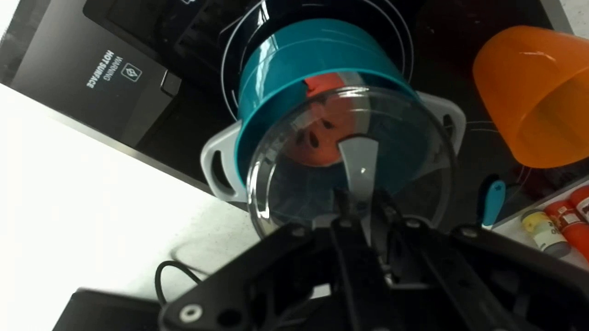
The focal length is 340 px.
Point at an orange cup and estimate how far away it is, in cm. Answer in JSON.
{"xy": [519, 82], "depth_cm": 20.4}
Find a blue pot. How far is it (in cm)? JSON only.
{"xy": [318, 51], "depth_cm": 17.4}
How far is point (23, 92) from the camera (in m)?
0.237
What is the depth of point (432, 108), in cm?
18.2
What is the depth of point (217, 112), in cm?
26.6
